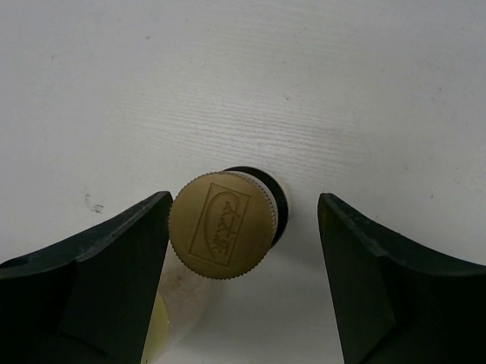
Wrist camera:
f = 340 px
How far are the fingers' ends from the small bottle at (249, 209), in m? Round it. Return JSON.
Answer:
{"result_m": 0.05}
